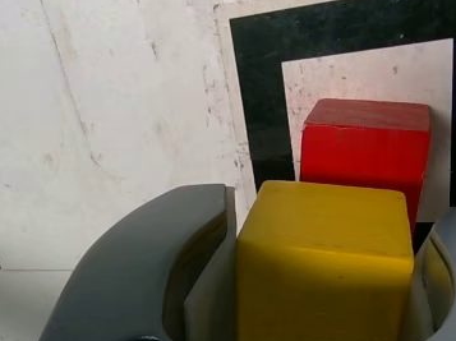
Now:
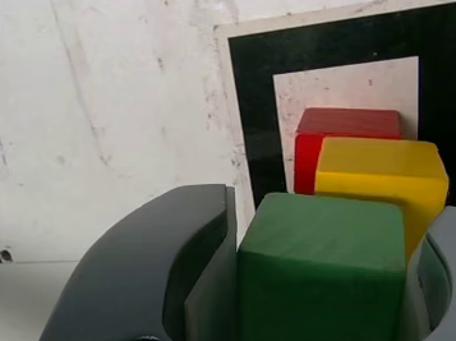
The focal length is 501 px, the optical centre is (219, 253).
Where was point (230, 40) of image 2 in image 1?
[232, 21]
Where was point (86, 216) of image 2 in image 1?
[76, 221]
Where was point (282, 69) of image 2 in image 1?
[292, 55]
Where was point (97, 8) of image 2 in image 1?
out of view
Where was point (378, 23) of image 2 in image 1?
out of view
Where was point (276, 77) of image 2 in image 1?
[285, 64]
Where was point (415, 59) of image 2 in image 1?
[450, 42]
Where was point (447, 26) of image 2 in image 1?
out of view
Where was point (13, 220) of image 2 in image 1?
[0, 224]
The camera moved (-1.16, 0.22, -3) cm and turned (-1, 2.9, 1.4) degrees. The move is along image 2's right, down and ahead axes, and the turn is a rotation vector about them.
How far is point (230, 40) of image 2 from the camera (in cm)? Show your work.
In image 1: (232, 21)
Lens distortion: small
With the camera's turn undone = (232, 21) rotated by (1, -2.9, -1.4) degrees = (201, 10)
Shift in y = 10 - 40 = -30 px
Pixels from centre = 10 - 253 = -243 px
Depth = (focal length * move down - pixels from centre * move ahead) / shift = (501 * 0.22 - (-243) * (-3)) / (-30) = (110.22 - 729) / (-30) = -618.78 / (-30) = 20.6 cm
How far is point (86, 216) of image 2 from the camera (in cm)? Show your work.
In image 1: (76, 221)
Lens distortion: small
With the camera's turn undone = (76, 221) rotated by (1, -2.9, -1.4) degrees = (47, 216)
Shift in x = 47 - 86 = -39 px
Pixels from centre = 47 - 219 = -172 px
Depth = (focal length * move right - pixels from centre * move ahead) / shift = (501 * (-1.16) - (-172) * (-3)) / (-39) = (-581.16 - 516) / (-39) = -1097.16 / (-39) = 28.1 cm
